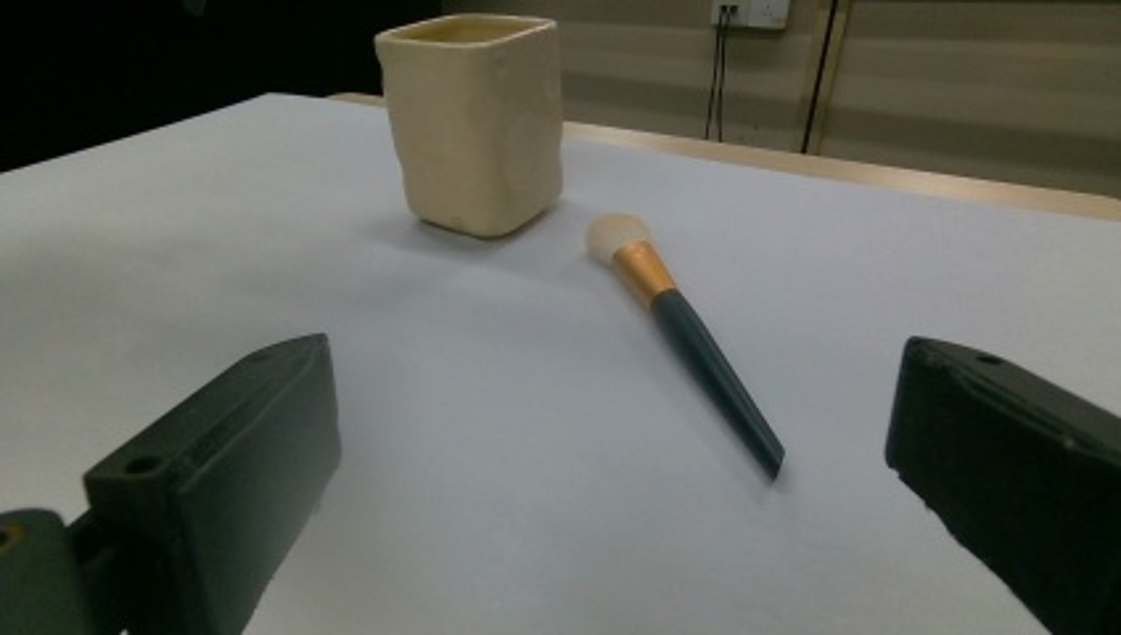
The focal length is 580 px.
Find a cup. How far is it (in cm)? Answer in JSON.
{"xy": [471, 120], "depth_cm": 29.2}
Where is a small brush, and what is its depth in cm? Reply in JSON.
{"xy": [688, 339], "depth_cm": 24.0}
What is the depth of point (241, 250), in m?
0.347
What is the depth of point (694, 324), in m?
0.245
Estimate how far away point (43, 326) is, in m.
0.289
